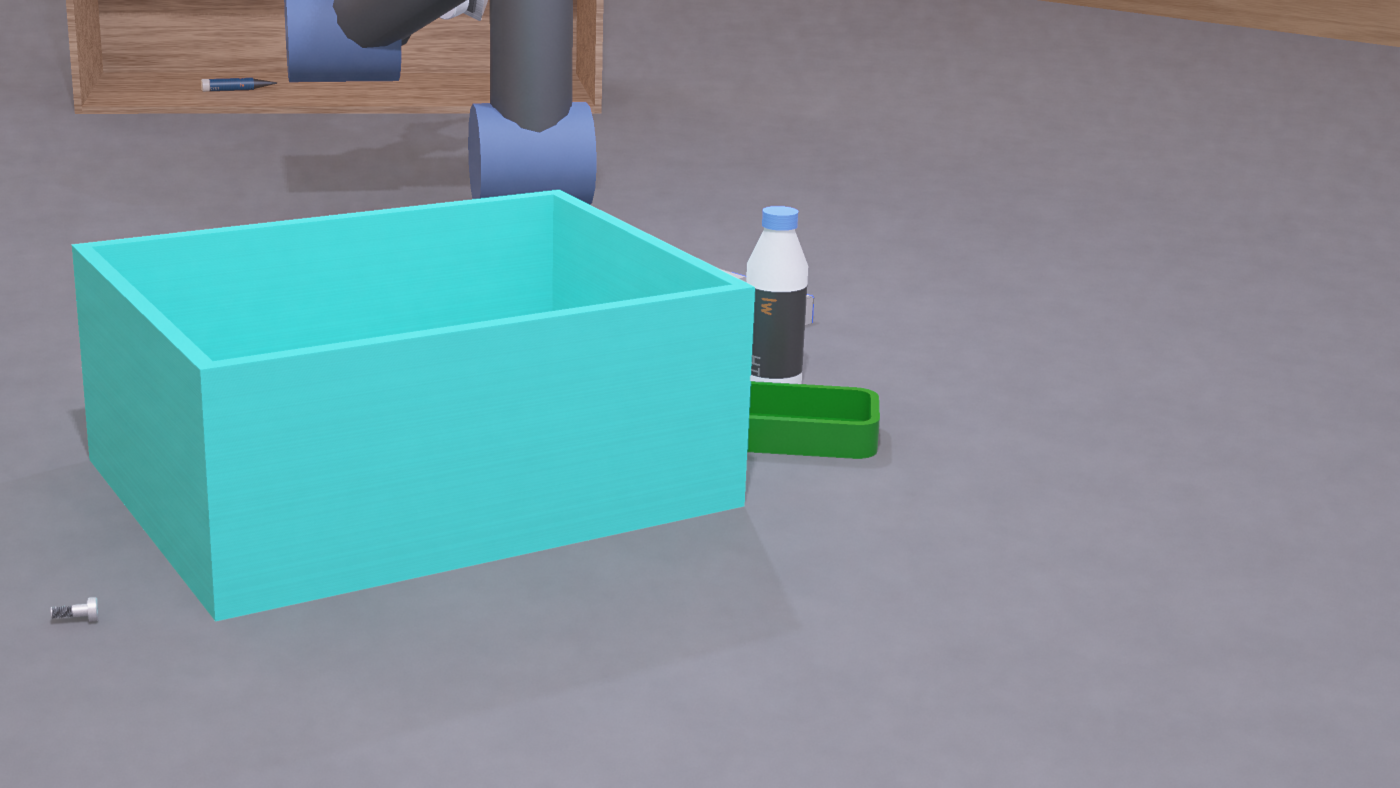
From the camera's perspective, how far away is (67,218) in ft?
6.800

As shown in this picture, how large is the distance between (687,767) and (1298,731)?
367 millimetres

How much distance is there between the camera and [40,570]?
1266 millimetres

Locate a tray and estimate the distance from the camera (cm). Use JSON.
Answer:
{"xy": [813, 431], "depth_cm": 149.6}

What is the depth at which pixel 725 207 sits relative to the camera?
221.6 cm

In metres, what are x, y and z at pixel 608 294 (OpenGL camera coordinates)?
(-0.073, 0.079, -1.515)

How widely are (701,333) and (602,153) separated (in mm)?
1153

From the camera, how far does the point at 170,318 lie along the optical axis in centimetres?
143.1

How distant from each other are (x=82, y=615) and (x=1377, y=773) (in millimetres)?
787

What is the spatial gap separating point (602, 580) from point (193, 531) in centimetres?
26.9

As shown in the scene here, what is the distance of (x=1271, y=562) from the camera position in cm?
134.7

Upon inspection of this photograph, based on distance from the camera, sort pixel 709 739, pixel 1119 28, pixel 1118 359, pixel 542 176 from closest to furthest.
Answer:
pixel 709 739 < pixel 1118 359 < pixel 542 176 < pixel 1119 28

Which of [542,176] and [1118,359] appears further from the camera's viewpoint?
[542,176]

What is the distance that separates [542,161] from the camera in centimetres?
188.0

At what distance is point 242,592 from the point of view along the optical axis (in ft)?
3.971

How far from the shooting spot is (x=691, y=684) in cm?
115.2

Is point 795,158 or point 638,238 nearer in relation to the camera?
point 638,238

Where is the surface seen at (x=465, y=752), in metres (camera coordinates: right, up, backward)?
(-0.132, -0.202, -1.070)
